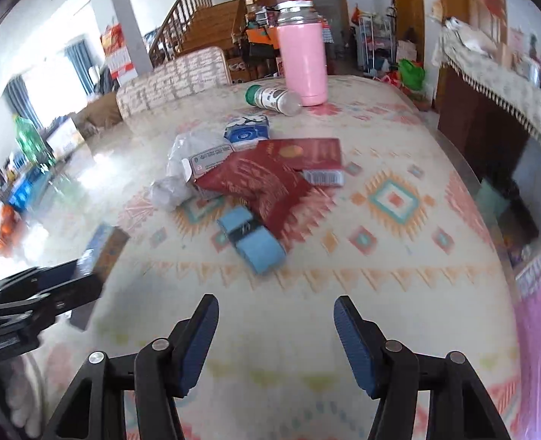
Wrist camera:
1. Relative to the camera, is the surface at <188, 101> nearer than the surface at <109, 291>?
No
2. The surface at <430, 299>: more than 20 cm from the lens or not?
No
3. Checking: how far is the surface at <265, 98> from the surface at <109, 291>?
It's about 33.1 cm.
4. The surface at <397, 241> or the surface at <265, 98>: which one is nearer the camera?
The surface at <397, 241>, I think.
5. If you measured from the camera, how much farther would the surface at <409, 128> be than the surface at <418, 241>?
11.2 cm behind.
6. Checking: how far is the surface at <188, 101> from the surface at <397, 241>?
Straight line: 57.6 cm.
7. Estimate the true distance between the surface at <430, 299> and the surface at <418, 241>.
Approximately 4.9 cm.
